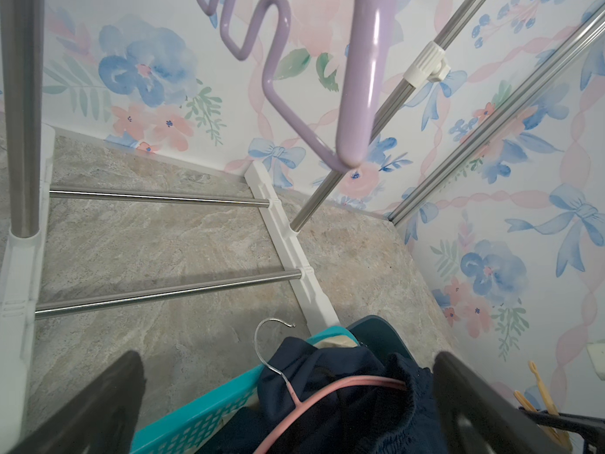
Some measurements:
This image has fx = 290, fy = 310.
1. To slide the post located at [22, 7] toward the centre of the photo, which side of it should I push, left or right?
left
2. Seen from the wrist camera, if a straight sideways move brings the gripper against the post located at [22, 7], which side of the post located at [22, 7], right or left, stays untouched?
left
